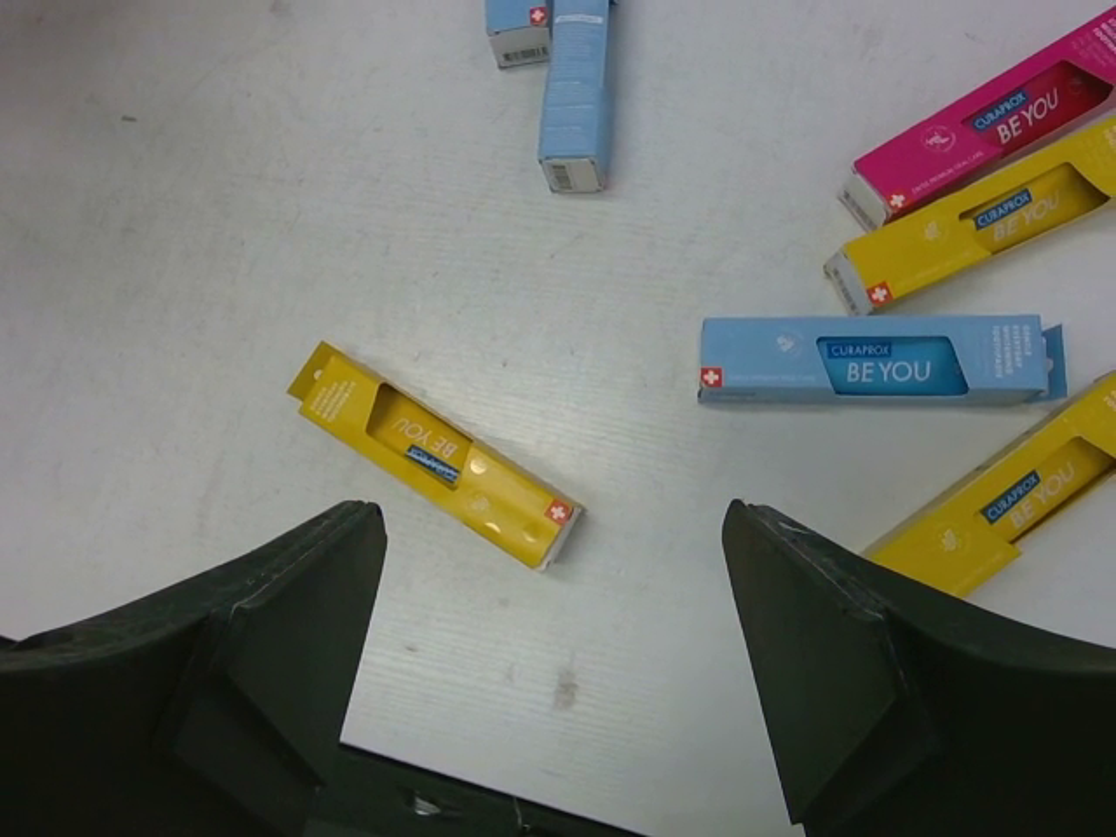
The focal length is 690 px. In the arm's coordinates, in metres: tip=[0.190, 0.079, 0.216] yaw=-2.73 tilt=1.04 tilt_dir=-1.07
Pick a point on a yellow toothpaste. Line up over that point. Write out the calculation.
Yellow toothpaste: pixel (963, 539)
Going straight down, the gripper lands at: (610, 519)
Offset right in the picture ≈ 0.159 m
Offset up in the picture ≈ -0.010 m
Picture right, in the arm's axes = (cos(yaw), sin(yaw)) = (cos(-2.73), sin(-2.73)) = (-0.916, -0.400)
Picture up, in the arm's axes = (-sin(yaw), cos(yaw)) = (0.400, -0.916)
Move = offset right × picture right + offset up × picture up = 0.159 × (-0.916, -0.400) + (-0.010) × (0.400, -0.916) = (-0.150, -0.054) m
New position = tip + move = (0.190, 0.079) + (-0.150, -0.054) = (0.040, 0.025) m
Distance to move = √((-0.150)² + (-0.054)²) = 0.159 m
Lined up before the move (within 0.02 m)? 0.159 ≥ 0.02, so no
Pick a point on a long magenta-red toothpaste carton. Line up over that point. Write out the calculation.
Long magenta-red toothpaste carton: pixel (1059, 88)
Going straight down, the gripper lands at: (610, 519)
Offset right in the picture ≈ 0.230 m
Offset up in the picture ≈ 0.215 m
Picture right, in the arm's axes = (cos(yaw), sin(yaw)) = (cos(-2.73), sin(-2.73)) = (-0.916, -0.400)
Picture up, in the arm's axes = (-sin(yaw), cos(yaw)) = (0.400, -0.916)
Move = offset right × picture right + offset up × picture up = 0.230 × (-0.916, -0.400) + 0.215 × (0.400, -0.916) = (-0.125, -0.289) m
New position = tip + move = (0.190, 0.079) + (-0.125, -0.289) = (0.065, -0.210) m
Distance to move = √((-0.125)² + (-0.289)²) = 0.315 m
Lined up before the move (within 0.02 m)? 0.315 ≥ 0.02, so no
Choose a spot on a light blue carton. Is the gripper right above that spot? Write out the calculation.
Light blue carton: pixel (998, 361)
Going straight down, the gripper lands at: (610, 519)
Offset right in the picture ≈ 0.184 m
Offset up in the picture ≈ 0.072 m
Picture right, in the arm's axes = (cos(yaw), sin(yaw)) = (cos(-2.73), sin(-2.73)) = (-0.916, -0.400)
Picture up, in the arm's axes = (-sin(yaw), cos(yaw)) = (0.400, -0.916)
Move = offset right × picture right + offset up × picture up = 0.184 × (-0.916, -0.400) + 0.072 × (0.400, -0.916) = (-0.140, -0.140) m
New position = tip + move = (0.190, 0.079) + (-0.140, -0.140) = (0.050, -0.061) m
Distance to move = √((-0.140)² + (-0.140)²) = 0.198 m
Lined up (within 0.02 m)? 0.198 ≥ 0.02, so no
